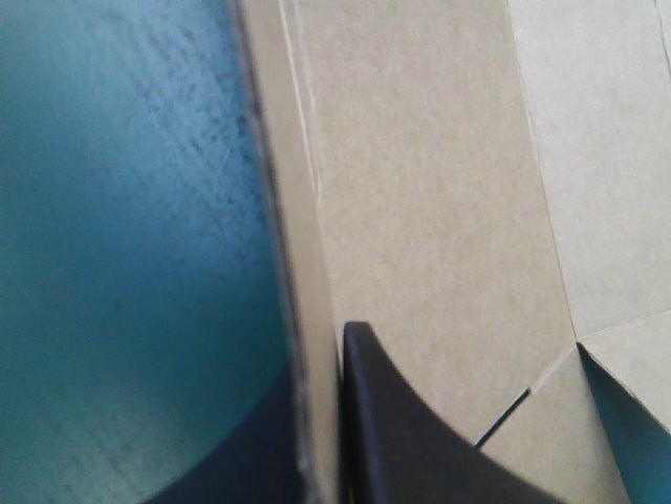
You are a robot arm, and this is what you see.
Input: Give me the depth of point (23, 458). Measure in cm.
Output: I'd estimate 25.3 centimeters.
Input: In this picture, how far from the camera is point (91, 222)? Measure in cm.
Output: Roughly 26.4 centimeters from the viewpoint.
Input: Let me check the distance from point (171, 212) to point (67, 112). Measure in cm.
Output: Somewhere around 7.2 centimeters.
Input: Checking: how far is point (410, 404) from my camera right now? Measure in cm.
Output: It's about 8.2 centimeters away.
